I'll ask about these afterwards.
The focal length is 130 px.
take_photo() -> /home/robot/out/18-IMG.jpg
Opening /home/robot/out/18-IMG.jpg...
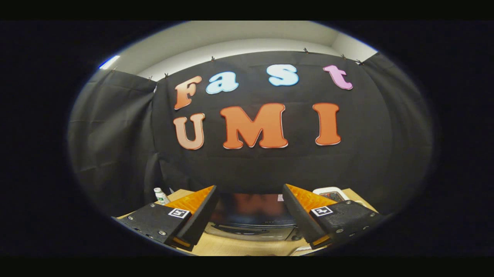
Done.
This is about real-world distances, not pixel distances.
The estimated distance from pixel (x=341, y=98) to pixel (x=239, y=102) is 664 millimeters.
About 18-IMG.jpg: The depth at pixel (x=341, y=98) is 606 millimeters.
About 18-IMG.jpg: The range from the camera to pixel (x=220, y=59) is 769 millimeters.
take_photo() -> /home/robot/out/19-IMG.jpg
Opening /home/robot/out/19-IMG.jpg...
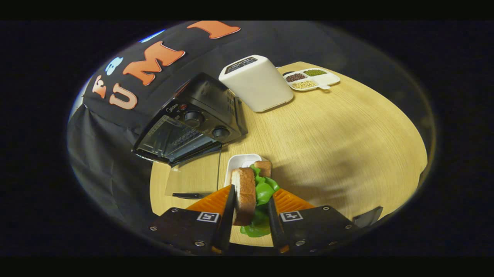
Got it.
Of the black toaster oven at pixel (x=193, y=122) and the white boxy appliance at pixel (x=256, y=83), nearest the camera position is the black toaster oven.
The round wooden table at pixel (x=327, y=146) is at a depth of 193 millimeters.
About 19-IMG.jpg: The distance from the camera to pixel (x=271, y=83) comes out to 241 millimeters.
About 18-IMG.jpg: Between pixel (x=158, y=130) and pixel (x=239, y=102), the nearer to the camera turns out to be pixel (x=239, y=102).
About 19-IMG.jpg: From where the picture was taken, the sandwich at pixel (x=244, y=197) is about 107 millimeters away.
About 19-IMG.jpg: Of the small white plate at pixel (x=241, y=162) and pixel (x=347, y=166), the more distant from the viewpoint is the small white plate at pixel (x=241, y=162).
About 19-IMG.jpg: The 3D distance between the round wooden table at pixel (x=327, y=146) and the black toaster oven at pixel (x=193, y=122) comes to 242 millimeters.
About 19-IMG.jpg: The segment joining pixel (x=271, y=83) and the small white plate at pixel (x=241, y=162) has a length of 198 millimeters.
